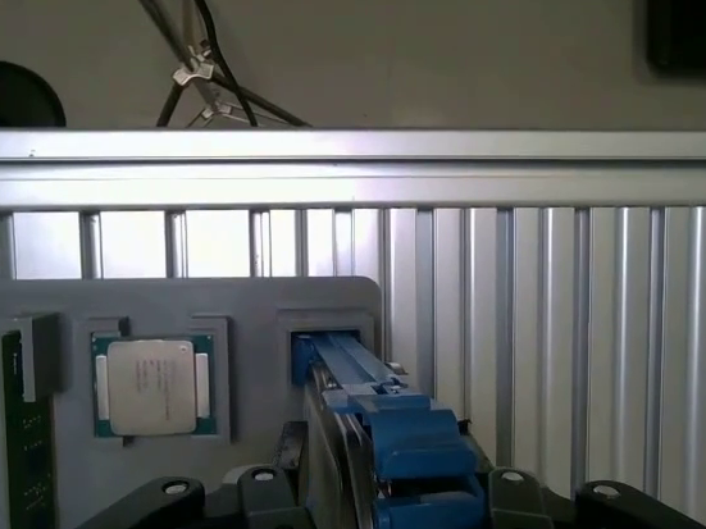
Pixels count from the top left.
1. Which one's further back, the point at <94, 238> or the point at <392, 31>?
The point at <392, 31>
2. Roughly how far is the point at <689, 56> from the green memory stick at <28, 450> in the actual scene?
1364 millimetres
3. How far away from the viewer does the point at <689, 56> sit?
1127 millimetres
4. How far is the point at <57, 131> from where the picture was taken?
234 millimetres
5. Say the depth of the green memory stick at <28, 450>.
207 millimetres
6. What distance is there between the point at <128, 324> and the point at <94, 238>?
46 millimetres
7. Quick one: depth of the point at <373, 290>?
243 millimetres
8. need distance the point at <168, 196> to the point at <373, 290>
107 millimetres
